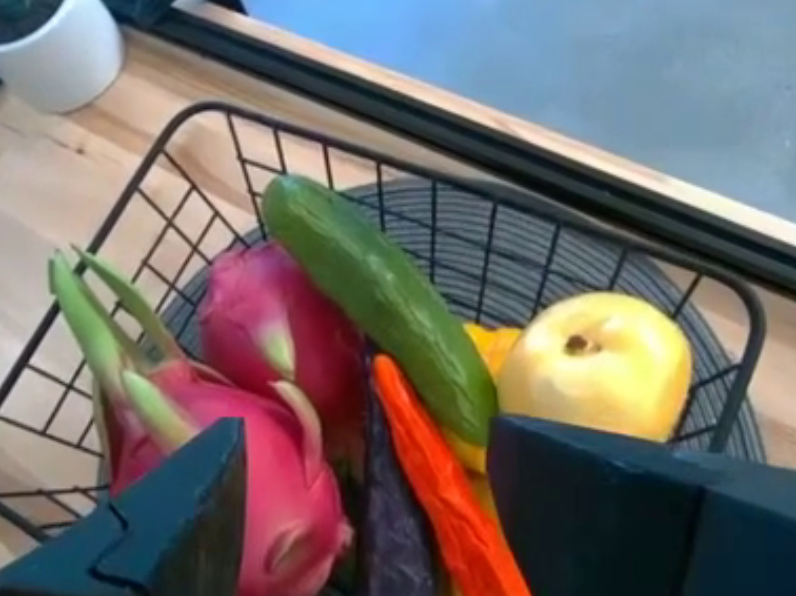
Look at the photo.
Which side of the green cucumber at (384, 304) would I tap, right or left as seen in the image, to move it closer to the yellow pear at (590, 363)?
left
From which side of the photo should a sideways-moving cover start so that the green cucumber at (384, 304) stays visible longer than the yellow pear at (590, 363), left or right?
right
